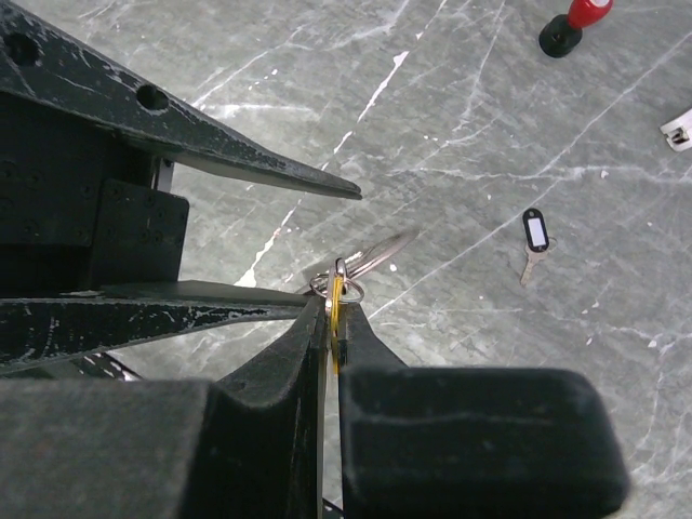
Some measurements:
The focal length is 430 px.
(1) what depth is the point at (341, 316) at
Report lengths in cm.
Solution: 13 centimetres.
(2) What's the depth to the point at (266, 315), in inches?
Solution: 6 inches.
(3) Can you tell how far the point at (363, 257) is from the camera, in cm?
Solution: 43 centimetres.
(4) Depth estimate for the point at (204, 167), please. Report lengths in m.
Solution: 0.16 metres.
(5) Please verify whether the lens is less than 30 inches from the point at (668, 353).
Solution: Yes.
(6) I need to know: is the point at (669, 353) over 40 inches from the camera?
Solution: No.
